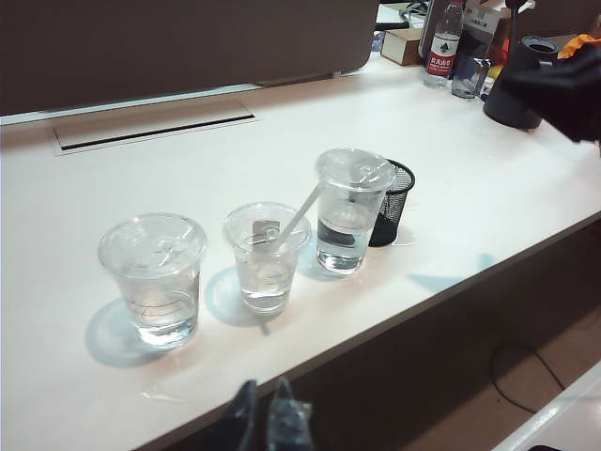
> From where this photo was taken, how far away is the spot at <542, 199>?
The spot at <542, 199> sits about 77.5cm away.
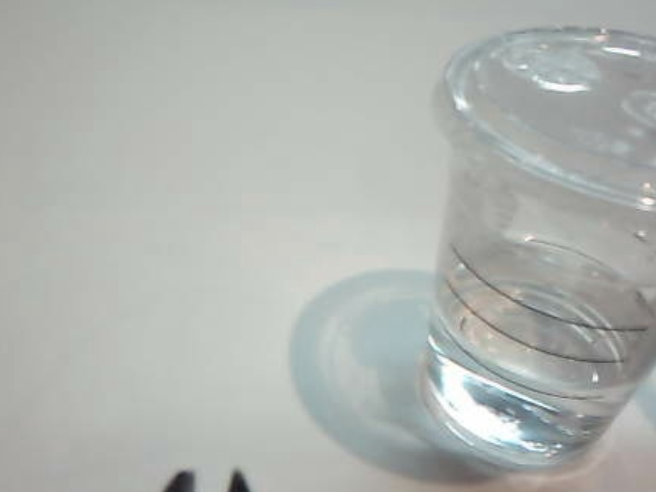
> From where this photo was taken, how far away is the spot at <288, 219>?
The spot at <288, 219> sits about 33.9cm away.
